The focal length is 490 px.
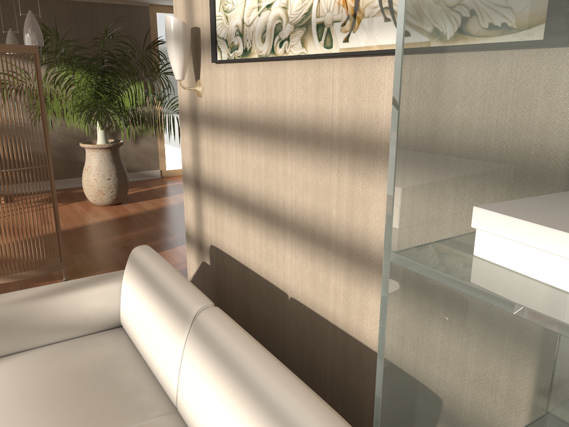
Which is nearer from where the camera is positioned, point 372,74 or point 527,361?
point 527,361

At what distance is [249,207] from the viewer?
2.07 meters

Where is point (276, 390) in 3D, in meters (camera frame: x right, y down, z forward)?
(-0.02, 0.42, 1.18)

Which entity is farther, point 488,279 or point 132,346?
point 132,346

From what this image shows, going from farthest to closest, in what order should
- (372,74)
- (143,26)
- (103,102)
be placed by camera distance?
(143,26), (103,102), (372,74)

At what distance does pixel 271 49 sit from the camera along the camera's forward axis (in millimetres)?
1728

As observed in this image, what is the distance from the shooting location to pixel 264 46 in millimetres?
1766

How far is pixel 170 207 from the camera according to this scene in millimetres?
5665

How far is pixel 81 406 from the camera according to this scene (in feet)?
5.33

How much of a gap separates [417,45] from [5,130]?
6793mm

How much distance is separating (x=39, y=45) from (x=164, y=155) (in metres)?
3.53

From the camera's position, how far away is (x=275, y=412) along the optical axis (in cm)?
115

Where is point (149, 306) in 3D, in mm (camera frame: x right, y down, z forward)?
(-504, 346, 1844)

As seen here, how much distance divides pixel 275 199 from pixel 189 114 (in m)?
0.87

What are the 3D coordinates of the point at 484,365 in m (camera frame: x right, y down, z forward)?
(0.25, 0.19, 0.61)

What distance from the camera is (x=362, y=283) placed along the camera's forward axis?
4.96 feet

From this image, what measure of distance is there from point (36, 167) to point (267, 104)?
2.19 meters

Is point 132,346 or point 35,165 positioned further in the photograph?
point 35,165

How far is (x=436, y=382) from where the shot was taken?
1.85ft

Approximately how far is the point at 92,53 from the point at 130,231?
3001 mm

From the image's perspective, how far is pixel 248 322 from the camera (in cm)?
225

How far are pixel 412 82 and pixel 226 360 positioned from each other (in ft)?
3.58

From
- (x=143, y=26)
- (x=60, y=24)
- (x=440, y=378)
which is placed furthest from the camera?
(x=143, y=26)
